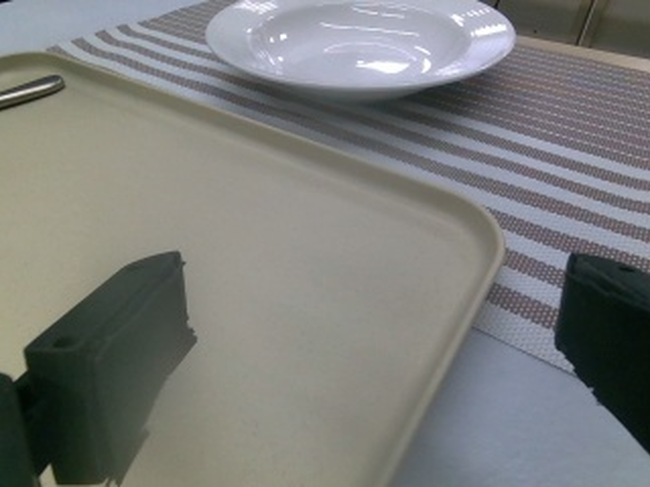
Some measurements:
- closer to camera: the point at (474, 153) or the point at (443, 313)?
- the point at (443, 313)
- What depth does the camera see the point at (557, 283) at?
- around 6.9 inches
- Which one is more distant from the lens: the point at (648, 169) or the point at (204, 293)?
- the point at (648, 169)
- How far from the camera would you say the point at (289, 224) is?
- around 7.9 inches
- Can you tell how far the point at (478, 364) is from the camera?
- around 6.0 inches
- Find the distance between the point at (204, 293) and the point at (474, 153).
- around 6.4 inches
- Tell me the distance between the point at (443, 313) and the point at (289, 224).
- around 3.1 inches
